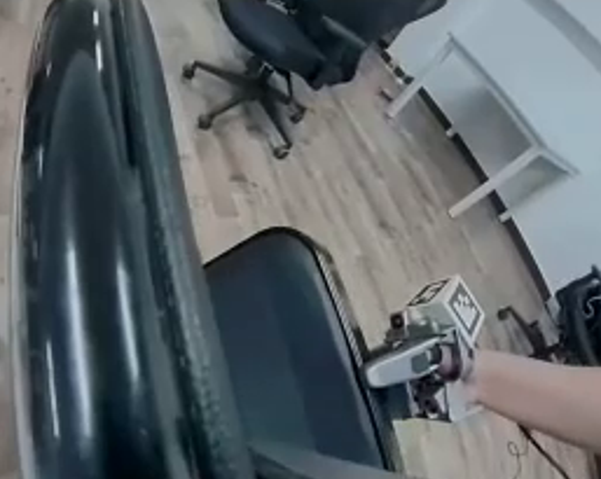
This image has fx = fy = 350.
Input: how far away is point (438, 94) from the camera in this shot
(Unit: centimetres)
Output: The camera is 341.6 centimetres from point (438, 94).
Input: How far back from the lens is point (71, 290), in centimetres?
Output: 5.9 centimetres or so.
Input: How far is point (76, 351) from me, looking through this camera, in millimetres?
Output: That's 58 millimetres.
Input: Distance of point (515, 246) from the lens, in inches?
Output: Depth: 113.7 inches.
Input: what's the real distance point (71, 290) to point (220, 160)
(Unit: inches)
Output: It's about 57.8 inches.
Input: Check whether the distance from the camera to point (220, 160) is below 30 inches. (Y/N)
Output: N
